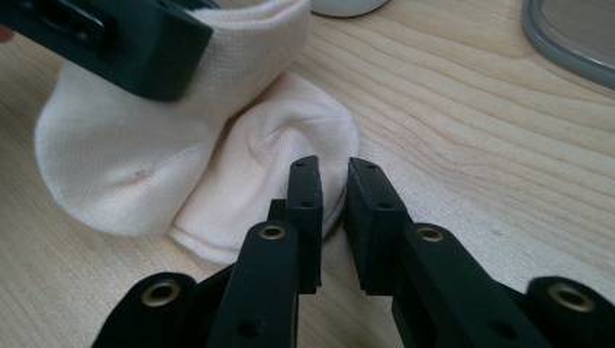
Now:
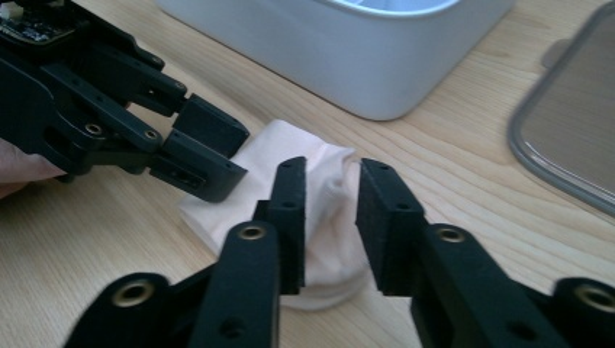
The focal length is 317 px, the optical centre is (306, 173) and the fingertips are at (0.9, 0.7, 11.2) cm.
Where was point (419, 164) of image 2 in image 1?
[401, 67]
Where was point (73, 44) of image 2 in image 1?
out of view
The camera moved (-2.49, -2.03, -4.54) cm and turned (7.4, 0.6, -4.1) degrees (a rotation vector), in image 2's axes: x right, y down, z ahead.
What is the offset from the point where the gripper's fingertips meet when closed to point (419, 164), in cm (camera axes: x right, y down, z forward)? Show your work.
In image 1: (401, 67)
Lens distortion: small
Without the rotation = (401, 67) rotated by (-7.4, -0.6, 4.1) degrees = (400, 118)
Parallax in y = 118 - 164 = -46 px
Pixels from centre = 118 - 173 = -55 px
Depth = (focal length * move down - pixels from centre * move ahead) / parallax = (317 * (-2.03) - (-55) * (-4.54)) / (-46) = (-643.51 - 249.7) / (-46) = -893.21 / (-46) = 19.4 cm
Right of the camera = (x - centre x) * depth / focal length = (419 - 306) * 19.4 / 317 = 6.9 cm
Down from the camera = (y - centre y) * depth / focal length = (164 - 173) * 19.4 / 317 = -0.6 cm
From the fingertips = (right, down, depth) - fingertips = (6.9, -0.6, 19.4) - (0.9, 0.7, 11.2) = (6.0, -1.3, 8.2) cm
Between the fingers? no
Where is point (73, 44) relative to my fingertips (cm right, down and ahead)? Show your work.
In image 1: out of view, so can't triangulate
Depth by eye ≈ 14.2 cm
Right of the camera ≈ -10.6 cm
Down from the camera ≈ -5.9 cm
From the fingertips = (right, down, depth) - fingertips = (-10.6, -5.9, 14.2) - (0.9, 0.7, 11.2) = (-11.5, -6.6, 3.0) cm
Between the fingers? no
